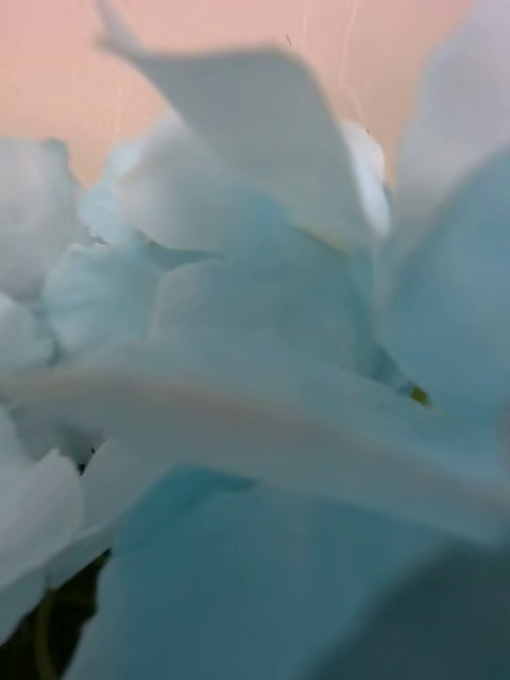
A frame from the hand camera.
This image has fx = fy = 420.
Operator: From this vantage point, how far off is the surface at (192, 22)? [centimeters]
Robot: Roughly 9.9 cm
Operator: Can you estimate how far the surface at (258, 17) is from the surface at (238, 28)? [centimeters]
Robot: Roughly 0.5 cm
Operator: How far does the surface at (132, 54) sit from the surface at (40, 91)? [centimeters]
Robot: Roughly 2.4 cm
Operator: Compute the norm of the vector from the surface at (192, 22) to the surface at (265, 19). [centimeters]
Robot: Roughly 1.7 cm
